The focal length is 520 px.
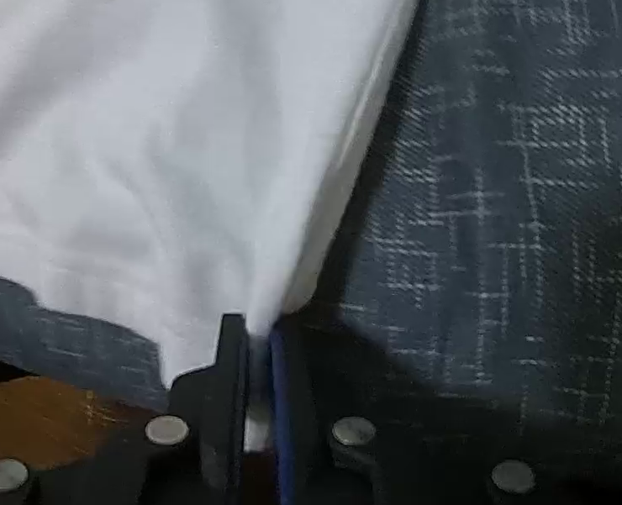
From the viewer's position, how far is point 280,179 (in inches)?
4.92

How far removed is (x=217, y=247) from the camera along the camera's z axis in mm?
131

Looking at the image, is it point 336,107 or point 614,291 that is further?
point 336,107

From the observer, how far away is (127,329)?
0.498ft

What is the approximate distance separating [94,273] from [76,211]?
21 mm

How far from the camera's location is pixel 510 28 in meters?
0.103

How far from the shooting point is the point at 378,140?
11.8 cm

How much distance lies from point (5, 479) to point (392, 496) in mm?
57

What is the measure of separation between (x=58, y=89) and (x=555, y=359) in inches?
6.99

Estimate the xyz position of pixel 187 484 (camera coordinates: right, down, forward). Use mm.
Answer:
(-18, 37, 73)

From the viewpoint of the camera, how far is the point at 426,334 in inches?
4.52

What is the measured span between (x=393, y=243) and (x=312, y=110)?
0.122 ft

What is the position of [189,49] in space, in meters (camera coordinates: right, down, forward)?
(-0.035, -0.058, 0.138)

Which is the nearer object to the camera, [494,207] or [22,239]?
[494,207]

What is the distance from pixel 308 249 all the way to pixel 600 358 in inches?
2.83

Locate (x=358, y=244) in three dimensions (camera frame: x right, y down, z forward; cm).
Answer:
(1.1, -0.2, 12.2)

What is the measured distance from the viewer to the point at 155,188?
13.8 centimetres

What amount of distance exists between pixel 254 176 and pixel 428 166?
0.145 feet

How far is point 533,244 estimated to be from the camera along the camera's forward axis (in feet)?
0.337

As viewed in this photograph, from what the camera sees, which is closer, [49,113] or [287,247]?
[287,247]

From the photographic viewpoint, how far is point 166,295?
0.443 ft

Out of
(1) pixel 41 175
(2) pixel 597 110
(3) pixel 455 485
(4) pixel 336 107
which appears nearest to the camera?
(3) pixel 455 485

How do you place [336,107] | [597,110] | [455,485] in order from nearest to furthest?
[455,485]
[597,110]
[336,107]
